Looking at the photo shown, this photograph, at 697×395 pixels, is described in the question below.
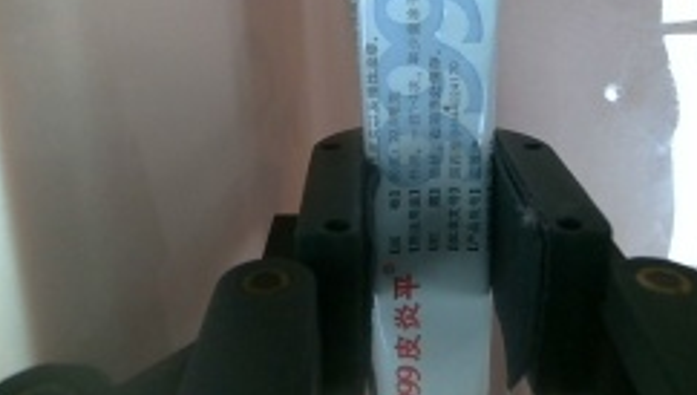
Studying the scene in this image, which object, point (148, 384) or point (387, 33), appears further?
point (387, 33)

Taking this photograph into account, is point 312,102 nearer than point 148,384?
No

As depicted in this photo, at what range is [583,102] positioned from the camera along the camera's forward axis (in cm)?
16.5

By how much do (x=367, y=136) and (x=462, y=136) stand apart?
0.014 metres

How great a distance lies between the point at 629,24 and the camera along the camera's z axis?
0.156 metres

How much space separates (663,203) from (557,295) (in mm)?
110

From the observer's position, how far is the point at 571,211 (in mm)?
78

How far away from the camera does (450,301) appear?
0.099m

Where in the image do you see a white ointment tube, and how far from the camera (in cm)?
[430,160], 9.2 cm

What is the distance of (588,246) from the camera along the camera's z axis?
0.074 meters

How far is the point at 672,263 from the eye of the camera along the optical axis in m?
0.073

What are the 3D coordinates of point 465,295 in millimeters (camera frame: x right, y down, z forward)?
(18, 15, 98)

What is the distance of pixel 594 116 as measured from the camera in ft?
0.542

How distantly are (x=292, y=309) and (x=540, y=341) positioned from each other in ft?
0.104

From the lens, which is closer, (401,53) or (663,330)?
(663,330)

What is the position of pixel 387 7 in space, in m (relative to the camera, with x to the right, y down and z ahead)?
(0.005, -0.026, 0.084)

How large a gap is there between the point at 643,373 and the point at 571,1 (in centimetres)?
12.2

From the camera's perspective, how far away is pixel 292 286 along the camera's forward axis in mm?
72
